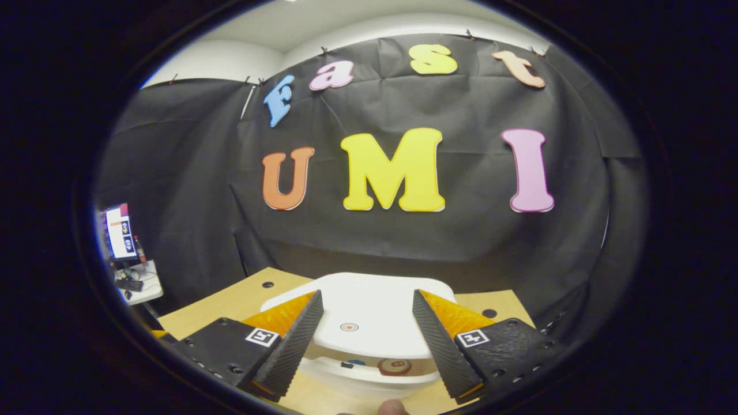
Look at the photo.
Q1. I need the actual distance from pixel (320,192) to pixel (279,229), not the on-screen one. Roughly is fine. Reply in plain English.
A1. 308 mm or so.

Q2. I need the actual distance from pixel (423,155) to pixel (369,214), not the on-screen one. Roughly is fine. Reply in plain English.
A2. 289 mm or so.

Q3. I need the actual distance from pixel (286,161) to pixel (453,114), not the on-screen one. Roughly is fine. Reply in plain English.
A3. 717 mm or so.

